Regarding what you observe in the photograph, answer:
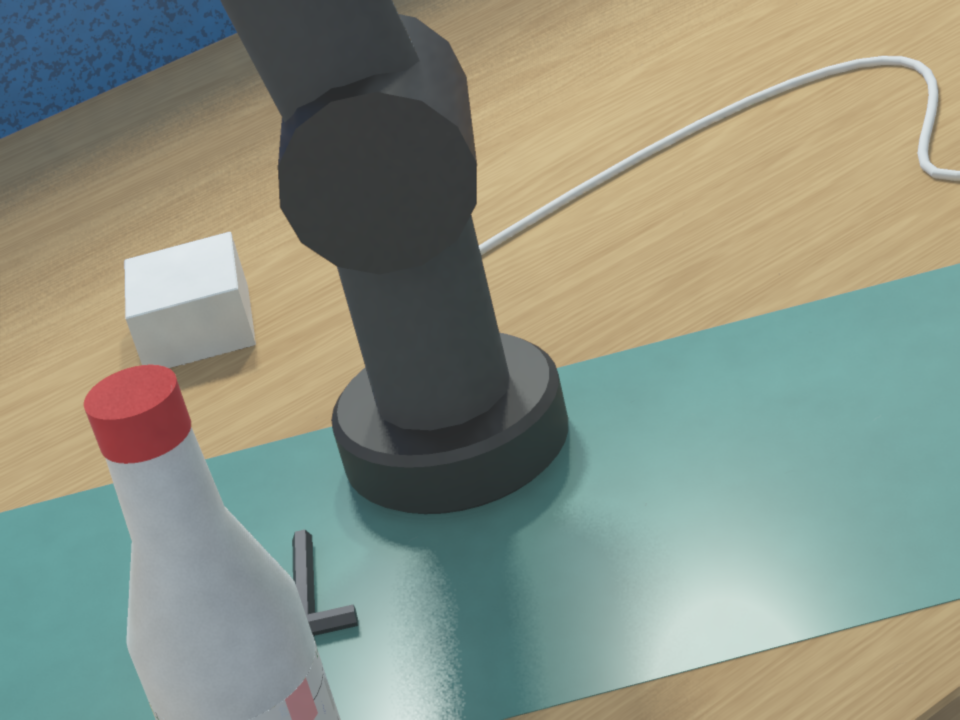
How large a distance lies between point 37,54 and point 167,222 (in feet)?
0.828

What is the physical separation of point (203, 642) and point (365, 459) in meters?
0.285

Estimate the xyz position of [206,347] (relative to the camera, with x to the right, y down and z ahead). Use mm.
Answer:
(-154, -7, 1063)

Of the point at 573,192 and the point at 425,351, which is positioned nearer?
the point at 425,351

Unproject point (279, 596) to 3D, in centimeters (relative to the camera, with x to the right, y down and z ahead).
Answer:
(-6.7, 7.9, 62.9)

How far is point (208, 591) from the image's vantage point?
61.1cm

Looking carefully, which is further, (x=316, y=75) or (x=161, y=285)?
(x=161, y=285)

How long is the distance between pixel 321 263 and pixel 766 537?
39.8 cm

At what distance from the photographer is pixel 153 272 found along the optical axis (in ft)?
3.557

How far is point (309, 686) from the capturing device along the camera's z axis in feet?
2.109

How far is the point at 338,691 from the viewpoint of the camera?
805 mm

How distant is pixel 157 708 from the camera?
0.636 meters

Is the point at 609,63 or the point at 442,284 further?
the point at 609,63

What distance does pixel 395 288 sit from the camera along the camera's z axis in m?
0.853

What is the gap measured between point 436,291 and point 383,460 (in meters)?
0.087

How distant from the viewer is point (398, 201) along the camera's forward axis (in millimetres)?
814

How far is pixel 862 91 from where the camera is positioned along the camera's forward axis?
3.865ft

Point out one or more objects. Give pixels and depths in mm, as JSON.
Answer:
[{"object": "bottle", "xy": [199, 572], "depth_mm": 609}]
